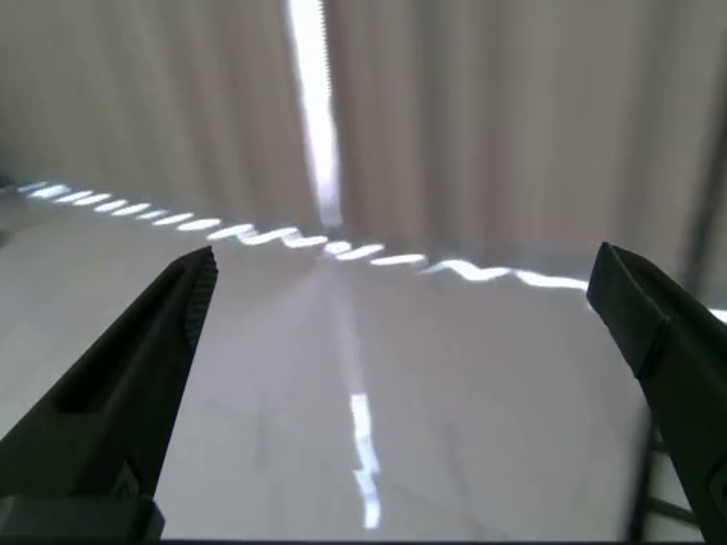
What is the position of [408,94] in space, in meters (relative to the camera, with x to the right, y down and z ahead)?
(0.127, -0.504, 1.394)

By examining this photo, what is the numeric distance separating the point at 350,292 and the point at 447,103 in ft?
2.050

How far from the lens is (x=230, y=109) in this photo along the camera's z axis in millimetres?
1744

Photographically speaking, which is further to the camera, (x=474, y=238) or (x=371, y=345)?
(x=474, y=238)

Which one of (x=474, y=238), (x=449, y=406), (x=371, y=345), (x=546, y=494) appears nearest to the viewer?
(x=546, y=494)

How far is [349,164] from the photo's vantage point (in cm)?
160.8

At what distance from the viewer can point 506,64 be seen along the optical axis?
1242 millimetres

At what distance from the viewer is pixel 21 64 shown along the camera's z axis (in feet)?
7.143

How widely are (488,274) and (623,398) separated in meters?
0.570

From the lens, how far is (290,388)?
3.891ft

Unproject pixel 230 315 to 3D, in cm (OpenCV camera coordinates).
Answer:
(-40.4, 13.3, 150.4)

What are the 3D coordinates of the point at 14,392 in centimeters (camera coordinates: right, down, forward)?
(-90.8, 31.4, 126.6)

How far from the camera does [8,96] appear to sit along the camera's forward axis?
2.359m

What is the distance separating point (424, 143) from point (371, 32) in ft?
1.107

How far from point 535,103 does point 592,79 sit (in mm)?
144

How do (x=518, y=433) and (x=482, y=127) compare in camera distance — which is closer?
(x=518, y=433)

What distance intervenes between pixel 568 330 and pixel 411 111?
2.450ft

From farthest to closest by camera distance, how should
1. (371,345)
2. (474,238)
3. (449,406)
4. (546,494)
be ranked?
(474,238)
(371,345)
(449,406)
(546,494)

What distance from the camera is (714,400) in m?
0.145

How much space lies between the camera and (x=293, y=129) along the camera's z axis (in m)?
1.645

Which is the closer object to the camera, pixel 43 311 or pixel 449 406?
pixel 449 406

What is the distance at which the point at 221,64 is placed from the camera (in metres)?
1.662

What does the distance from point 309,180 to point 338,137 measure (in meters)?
0.214
